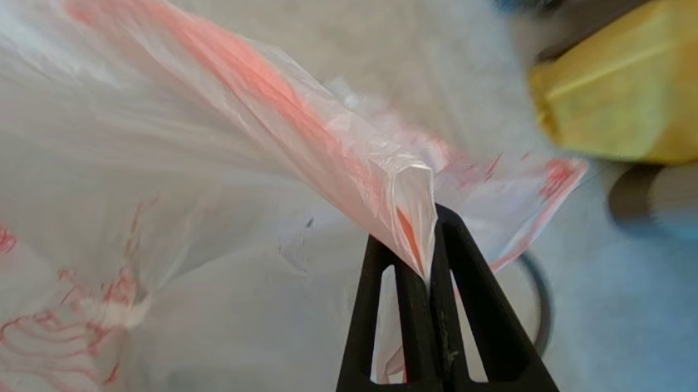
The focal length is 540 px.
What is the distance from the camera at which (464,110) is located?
924 millimetres

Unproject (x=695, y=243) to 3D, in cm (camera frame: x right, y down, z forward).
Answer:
(70.4, 9.6, 104.7)

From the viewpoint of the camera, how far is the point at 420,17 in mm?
929

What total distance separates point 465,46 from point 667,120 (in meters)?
0.350

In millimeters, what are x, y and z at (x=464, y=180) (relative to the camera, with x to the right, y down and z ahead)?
(159, -20, 744)

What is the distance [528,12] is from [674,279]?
59.6 centimetres

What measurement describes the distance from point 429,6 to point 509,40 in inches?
6.38

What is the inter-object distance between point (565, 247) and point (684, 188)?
214mm

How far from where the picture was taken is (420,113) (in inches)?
35.26

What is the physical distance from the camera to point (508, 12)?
3.204ft

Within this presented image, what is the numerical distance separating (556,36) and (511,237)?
515 millimetres

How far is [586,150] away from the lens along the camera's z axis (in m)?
0.927

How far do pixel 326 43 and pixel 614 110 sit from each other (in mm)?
478

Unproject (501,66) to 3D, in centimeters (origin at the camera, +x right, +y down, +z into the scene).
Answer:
(27.0, -22.8, 96.0)

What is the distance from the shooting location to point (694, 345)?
1010 millimetres

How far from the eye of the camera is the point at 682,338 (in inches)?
39.59

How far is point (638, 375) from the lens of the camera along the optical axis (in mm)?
957

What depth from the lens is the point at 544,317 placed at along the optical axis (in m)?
0.910

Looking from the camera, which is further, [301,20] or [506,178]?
[301,20]

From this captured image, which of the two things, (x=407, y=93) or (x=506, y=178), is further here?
(x=407, y=93)
